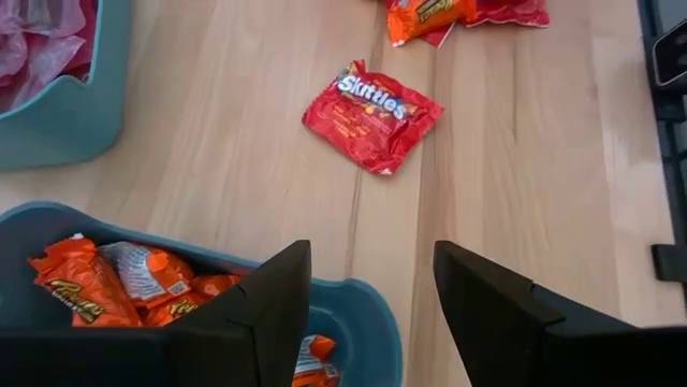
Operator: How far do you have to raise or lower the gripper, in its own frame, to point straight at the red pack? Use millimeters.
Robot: up by 27 mm
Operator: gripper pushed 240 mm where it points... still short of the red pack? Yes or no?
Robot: no
